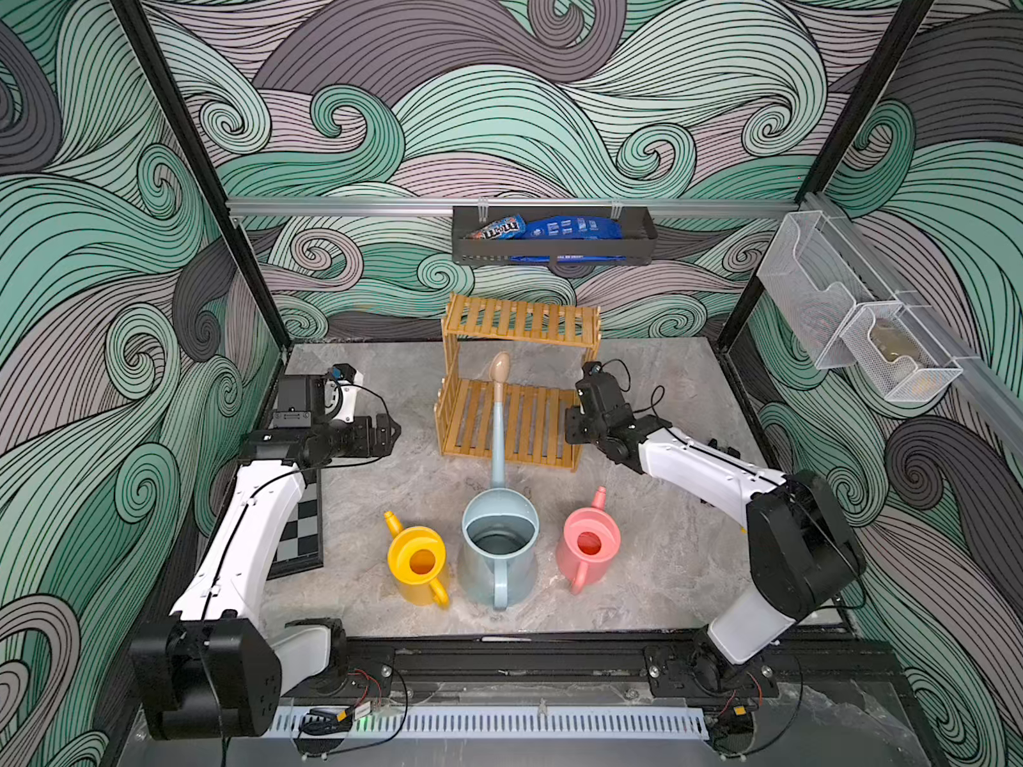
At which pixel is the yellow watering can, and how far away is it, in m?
(417, 555), 0.769 m
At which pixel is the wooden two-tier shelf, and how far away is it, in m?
(539, 351), 1.226 m
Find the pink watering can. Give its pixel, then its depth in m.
(591, 536), 0.784 m
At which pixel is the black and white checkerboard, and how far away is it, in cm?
(301, 548), 84.7 cm
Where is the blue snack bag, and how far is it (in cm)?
(551, 226), 94.3 cm
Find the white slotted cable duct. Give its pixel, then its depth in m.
(382, 725), 0.707 m
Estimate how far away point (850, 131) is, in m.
0.843
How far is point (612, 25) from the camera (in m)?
0.751
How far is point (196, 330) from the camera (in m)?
0.916
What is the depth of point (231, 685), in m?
0.388
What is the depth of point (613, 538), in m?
0.777
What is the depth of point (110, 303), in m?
0.700
